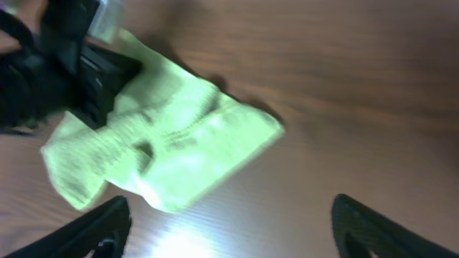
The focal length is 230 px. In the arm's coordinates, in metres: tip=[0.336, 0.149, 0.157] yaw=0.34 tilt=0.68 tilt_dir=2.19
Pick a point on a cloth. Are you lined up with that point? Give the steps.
Cloth: pixel (181, 136)
Spot straight below the gripper: (261, 192)
Error right in the image: about -0.091 m
Error up in the image: about 0.063 m
Image right, in the arm's axes = (cos(yaw), sin(yaw)) = (cos(0.34), sin(0.34)) = (0.943, 0.333)
Image up, in the arm's axes = (-sin(yaw), cos(yaw)) = (-0.333, 0.943)
Move = error right * image right + error up * image up = -0.091 * (0.943, 0.333) + 0.063 * (-0.333, 0.943) = (-0.107, 0.029) m
New position = tip + move = (0.336, 0.149) + (-0.107, 0.029) = (0.229, 0.178) m
Length of the move = sqrt((-0.107)^2 + 0.029^2) = 0.111 m
Lined up (within 0.02 m)? 0.111 >= 0.02, so no
